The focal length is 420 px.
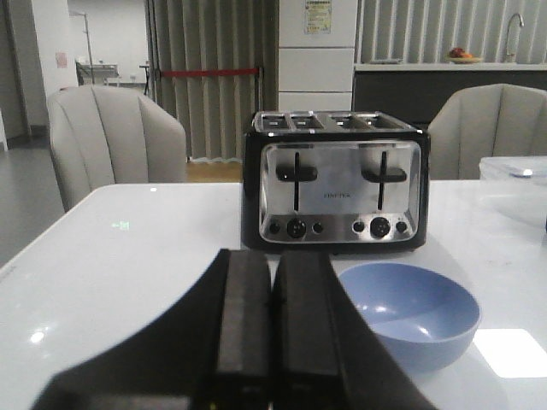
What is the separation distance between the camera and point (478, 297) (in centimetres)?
50.0

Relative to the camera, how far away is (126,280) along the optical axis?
0.53 meters

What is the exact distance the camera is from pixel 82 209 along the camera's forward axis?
782 mm

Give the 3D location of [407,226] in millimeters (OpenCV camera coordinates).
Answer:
(184, 56, 581)

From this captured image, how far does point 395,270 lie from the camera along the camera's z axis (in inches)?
18.03

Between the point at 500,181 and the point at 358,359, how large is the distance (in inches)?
32.41

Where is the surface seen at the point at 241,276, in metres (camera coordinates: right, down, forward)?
(-0.008, 0.022, 0.102)

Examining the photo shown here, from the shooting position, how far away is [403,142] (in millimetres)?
550

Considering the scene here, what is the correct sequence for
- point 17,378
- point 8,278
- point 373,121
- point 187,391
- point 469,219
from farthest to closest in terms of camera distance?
point 469,219
point 373,121
point 8,278
point 17,378
point 187,391

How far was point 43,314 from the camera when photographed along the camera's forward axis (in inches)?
18.26

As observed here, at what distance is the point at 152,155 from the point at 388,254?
1.25m

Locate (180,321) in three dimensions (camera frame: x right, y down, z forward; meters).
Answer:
(-0.018, 0.026, 0.082)

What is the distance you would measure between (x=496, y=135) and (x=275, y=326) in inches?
72.15

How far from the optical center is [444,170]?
5.533ft

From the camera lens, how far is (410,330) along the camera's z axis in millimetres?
430

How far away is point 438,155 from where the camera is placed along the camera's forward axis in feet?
5.50

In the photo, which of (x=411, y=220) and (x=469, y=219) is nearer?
(x=411, y=220)

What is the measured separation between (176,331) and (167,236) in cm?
61.1

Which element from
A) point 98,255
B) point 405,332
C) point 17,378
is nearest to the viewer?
point 17,378

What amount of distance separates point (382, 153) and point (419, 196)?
0.08 metres

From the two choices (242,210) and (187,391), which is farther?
(242,210)

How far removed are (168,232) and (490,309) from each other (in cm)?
46.5

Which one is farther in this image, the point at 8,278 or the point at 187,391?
the point at 8,278
